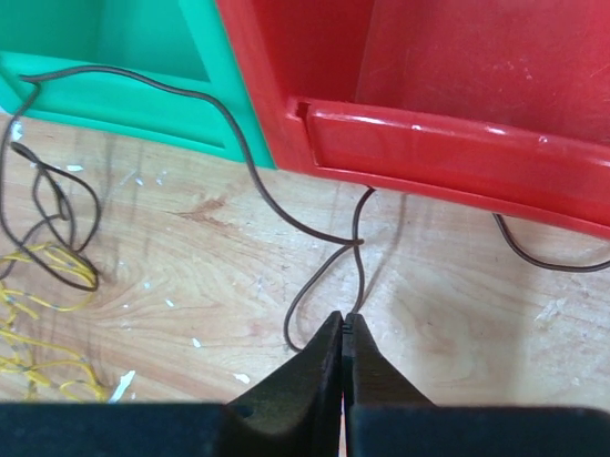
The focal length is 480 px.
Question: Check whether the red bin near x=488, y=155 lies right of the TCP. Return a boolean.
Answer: True

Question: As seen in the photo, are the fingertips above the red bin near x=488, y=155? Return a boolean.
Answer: False.

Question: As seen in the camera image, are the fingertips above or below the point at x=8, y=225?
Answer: Below.

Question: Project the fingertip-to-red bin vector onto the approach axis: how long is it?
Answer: 1.7 cm.

